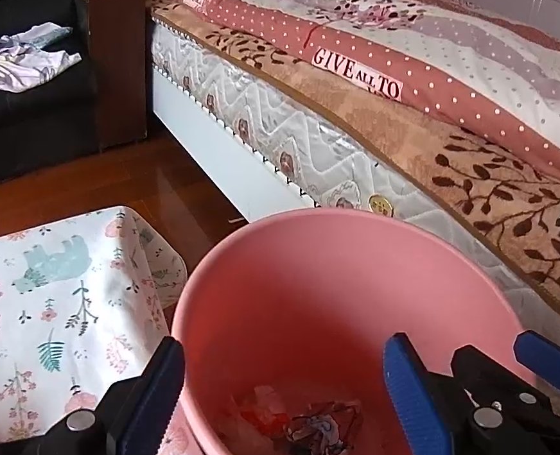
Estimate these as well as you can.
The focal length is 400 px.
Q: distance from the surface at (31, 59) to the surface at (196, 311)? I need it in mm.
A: Around 1155 millimetres, point to point.
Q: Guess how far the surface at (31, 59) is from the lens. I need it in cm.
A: I'd say 94.5 centimetres.
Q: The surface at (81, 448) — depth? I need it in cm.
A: About 6.7 centimetres from the camera.
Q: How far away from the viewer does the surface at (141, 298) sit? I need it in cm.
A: Its depth is about 25.4 centimetres.
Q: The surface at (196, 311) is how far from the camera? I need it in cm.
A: The surface at (196, 311) sits about 22.1 centimetres away.
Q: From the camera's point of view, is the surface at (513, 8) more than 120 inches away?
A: No.
